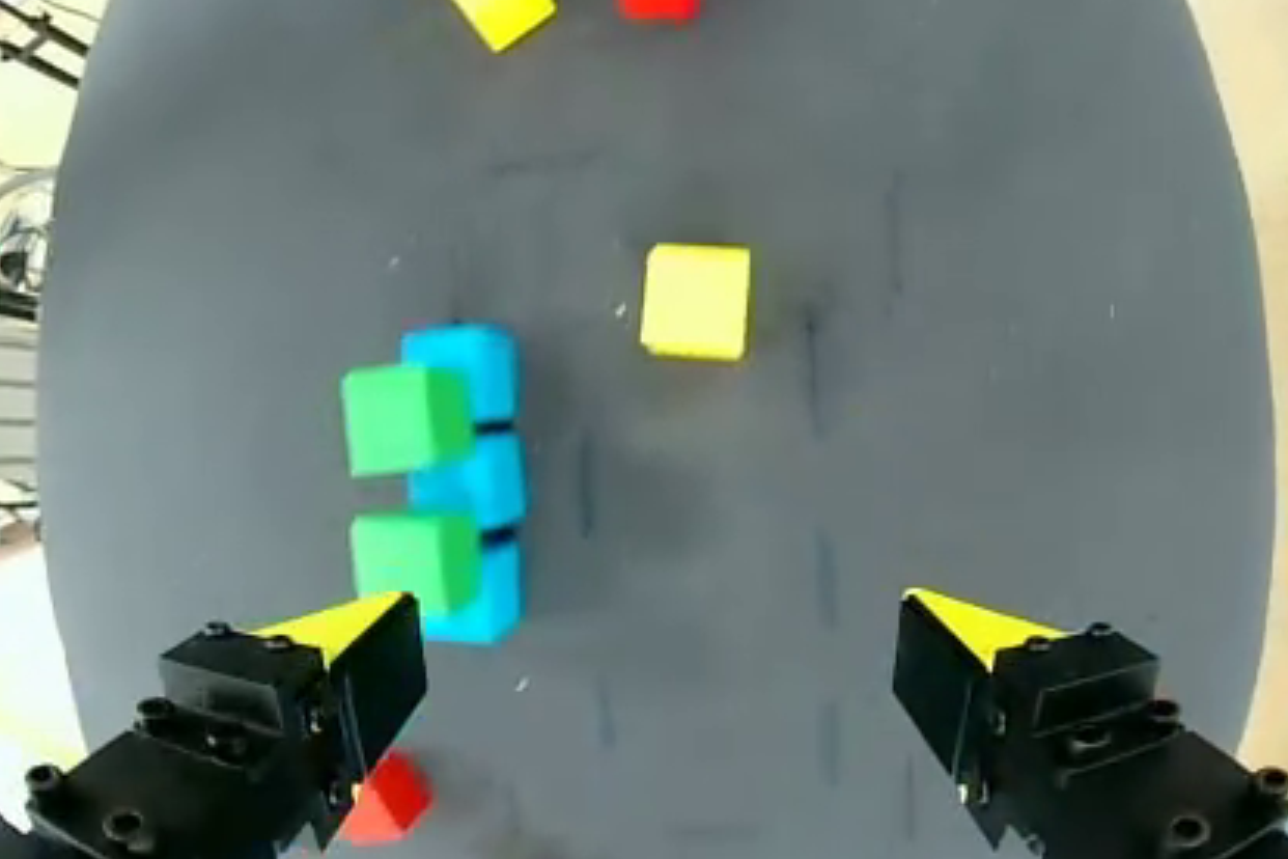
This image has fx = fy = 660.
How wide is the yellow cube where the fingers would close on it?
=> approx. 34 millimetres
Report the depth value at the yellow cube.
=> approx. 202 millimetres
